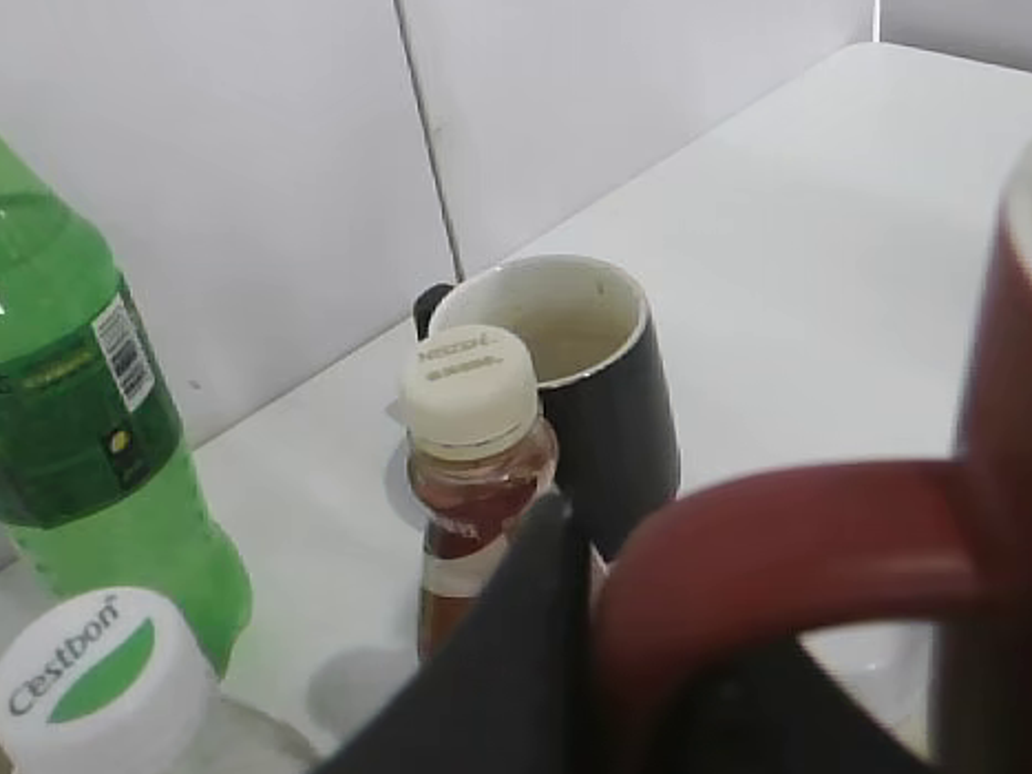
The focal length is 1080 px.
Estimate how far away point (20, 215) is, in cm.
30.0
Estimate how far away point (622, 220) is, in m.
0.62
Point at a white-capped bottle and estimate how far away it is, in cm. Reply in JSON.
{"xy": [96, 682], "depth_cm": 17.9}
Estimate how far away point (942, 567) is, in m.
0.07
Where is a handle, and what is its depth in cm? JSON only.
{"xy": [814, 558], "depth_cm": 7.5}
